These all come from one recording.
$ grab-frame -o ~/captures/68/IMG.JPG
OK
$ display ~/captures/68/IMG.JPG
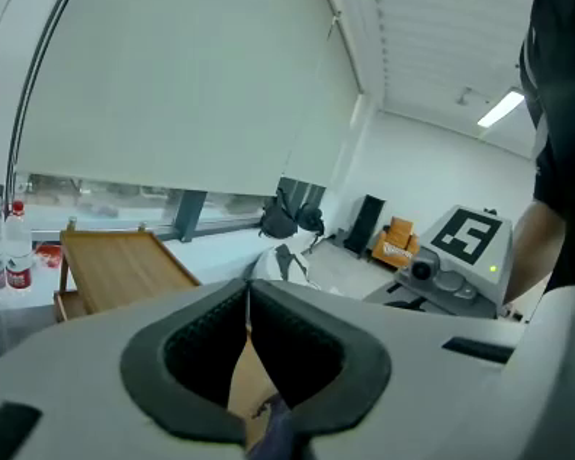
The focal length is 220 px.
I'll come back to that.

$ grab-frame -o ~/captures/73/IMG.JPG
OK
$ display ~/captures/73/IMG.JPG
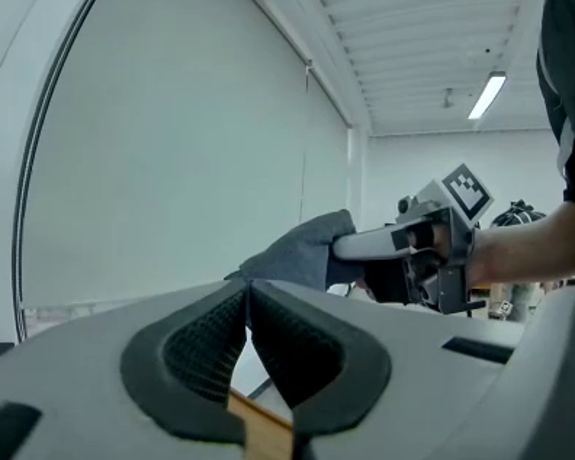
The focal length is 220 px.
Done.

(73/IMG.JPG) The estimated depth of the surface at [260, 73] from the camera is 1.20 metres.
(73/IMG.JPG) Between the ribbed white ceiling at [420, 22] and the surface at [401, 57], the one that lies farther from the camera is the surface at [401, 57].
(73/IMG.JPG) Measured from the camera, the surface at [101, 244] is 0.57 metres away.
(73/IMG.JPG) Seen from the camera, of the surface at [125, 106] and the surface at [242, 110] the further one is the surface at [242, 110].
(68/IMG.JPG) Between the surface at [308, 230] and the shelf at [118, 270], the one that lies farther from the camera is the surface at [308, 230].
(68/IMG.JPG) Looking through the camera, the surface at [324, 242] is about 4.03 metres away.
